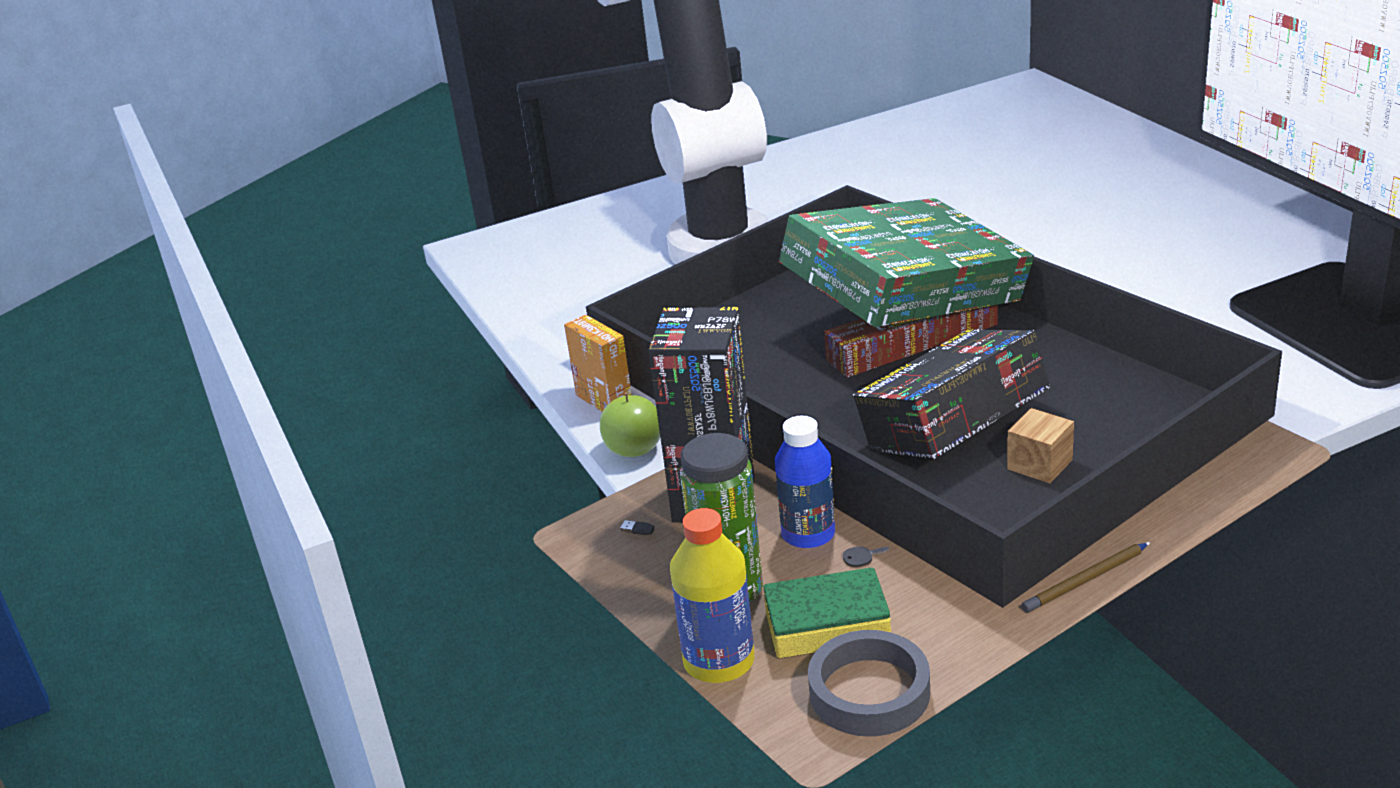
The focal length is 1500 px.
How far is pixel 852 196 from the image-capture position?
6.047 ft

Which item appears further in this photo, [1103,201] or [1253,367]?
[1103,201]

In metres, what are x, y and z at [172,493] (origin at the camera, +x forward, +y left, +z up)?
(3.267, 1.149, -0.217)

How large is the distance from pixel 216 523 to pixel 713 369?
6.947 feet

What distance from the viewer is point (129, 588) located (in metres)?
2.99

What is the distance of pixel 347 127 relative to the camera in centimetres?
498.4

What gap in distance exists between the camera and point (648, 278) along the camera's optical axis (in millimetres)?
1695

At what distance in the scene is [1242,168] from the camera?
6.401ft

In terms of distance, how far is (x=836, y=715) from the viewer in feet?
3.85

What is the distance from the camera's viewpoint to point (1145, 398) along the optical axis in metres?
1.52

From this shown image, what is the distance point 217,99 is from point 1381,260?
3750mm

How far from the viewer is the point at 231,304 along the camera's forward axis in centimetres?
400.4

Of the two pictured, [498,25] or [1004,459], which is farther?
[498,25]

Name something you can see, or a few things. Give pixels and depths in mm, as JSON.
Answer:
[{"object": "sponge", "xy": [823, 609], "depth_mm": 1257}]

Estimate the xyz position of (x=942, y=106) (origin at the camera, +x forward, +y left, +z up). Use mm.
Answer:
(2225, -360, 427)

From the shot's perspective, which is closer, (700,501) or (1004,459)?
(700,501)

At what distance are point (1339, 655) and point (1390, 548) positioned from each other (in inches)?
9.00

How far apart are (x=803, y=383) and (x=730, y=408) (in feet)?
0.91
